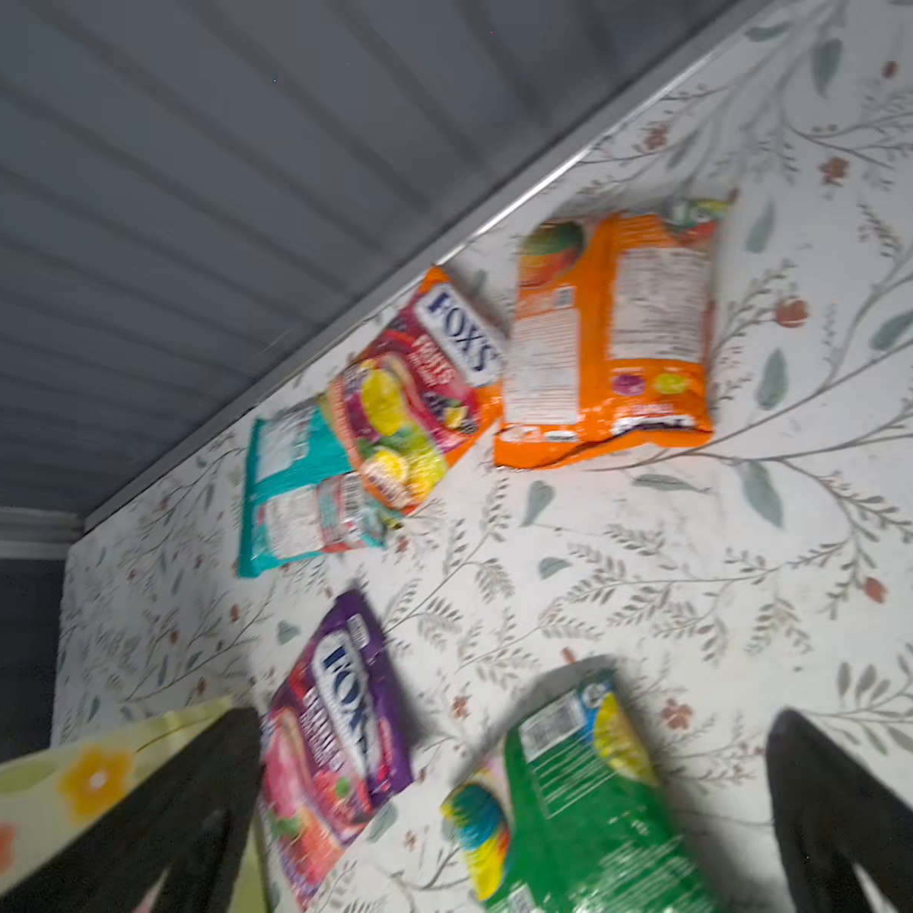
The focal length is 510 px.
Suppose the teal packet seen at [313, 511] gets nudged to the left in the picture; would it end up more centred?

no

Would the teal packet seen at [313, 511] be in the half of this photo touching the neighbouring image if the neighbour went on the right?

no

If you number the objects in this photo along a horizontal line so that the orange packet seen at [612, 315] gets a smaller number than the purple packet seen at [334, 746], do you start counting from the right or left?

right

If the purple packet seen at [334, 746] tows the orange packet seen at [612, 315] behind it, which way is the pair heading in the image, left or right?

left

